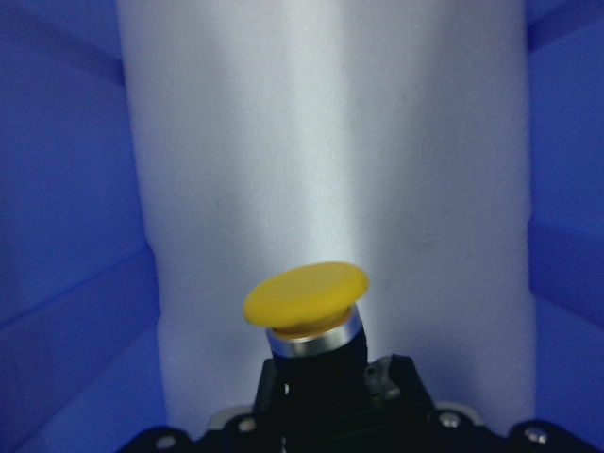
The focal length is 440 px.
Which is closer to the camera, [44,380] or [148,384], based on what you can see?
[44,380]

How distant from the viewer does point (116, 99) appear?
0.181 meters

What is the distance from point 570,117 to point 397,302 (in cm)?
10.3

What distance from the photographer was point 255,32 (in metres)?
0.190

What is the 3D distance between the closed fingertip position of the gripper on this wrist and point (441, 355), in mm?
70

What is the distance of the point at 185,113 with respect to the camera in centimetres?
19.4

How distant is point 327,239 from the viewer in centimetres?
20.1

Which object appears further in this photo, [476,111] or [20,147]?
[476,111]

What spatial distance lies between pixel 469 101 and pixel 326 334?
12.3 centimetres

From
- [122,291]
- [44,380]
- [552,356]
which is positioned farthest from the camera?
[552,356]

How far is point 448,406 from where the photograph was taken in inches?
4.77

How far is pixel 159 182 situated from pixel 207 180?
0.070ft

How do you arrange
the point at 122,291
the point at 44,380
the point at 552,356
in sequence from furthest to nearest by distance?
the point at 552,356 > the point at 122,291 > the point at 44,380

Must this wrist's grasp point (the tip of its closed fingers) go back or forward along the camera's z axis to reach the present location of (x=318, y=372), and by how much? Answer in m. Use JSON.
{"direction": "back", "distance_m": 0.024}

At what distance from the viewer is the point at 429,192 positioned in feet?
0.646

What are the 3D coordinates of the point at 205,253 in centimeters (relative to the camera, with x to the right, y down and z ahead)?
(-4.5, 1.2, 20.2)

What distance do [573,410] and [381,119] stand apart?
5.71 inches

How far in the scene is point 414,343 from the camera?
20.6 centimetres

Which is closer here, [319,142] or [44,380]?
[44,380]

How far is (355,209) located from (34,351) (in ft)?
0.434

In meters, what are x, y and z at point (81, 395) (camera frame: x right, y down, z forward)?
(-0.072, 0.055, 0.141)

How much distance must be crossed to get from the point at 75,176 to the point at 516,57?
182 mm

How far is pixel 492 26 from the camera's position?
0.616ft

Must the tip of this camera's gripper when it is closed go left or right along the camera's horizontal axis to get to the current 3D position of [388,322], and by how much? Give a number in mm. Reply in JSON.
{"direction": "right", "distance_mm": 28}

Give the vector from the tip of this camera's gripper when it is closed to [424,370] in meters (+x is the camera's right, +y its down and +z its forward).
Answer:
(0.045, 0.010, 0.047)

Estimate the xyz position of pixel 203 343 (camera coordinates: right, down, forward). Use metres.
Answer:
(-0.047, 0.055, 0.207)

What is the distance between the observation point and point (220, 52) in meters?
0.191
